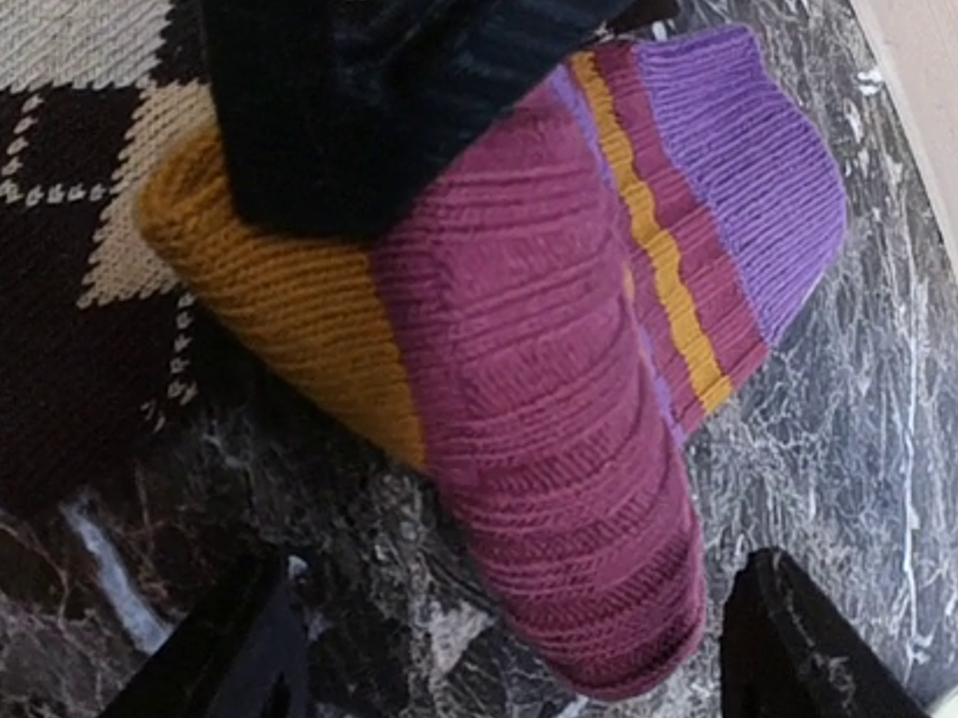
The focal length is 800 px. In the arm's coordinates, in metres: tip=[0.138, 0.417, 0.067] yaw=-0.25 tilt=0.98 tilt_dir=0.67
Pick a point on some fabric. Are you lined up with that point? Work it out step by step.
Fabric: pixel (532, 341)
Going straight down, the gripper lands at: (277, 518)
Gap right in the picture ≈ 0.001 m
Gap up in the picture ≈ 0.026 m
Picture right, in the arm's axes = (cos(yaw), sin(yaw)) = (cos(-0.25), sin(-0.25)) = (0.969, -0.247)
Picture up, in the arm's axes = (-sin(yaw), cos(yaw)) = (0.247, 0.969)
Move = gap right × picture right + gap up × picture up = 0.001 × (0.969, -0.247) + 0.026 × (0.247, 0.969) = (0.007, 0.025) m
Goal = tip + move = (0.138, 0.417) + (0.007, 0.025) = (0.145, 0.442) m
Length of the move = √(0.007² + 0.025²) = 0.026 m
Lined up (within 0.02 m)? 0.026 ≥ 0.02, so no
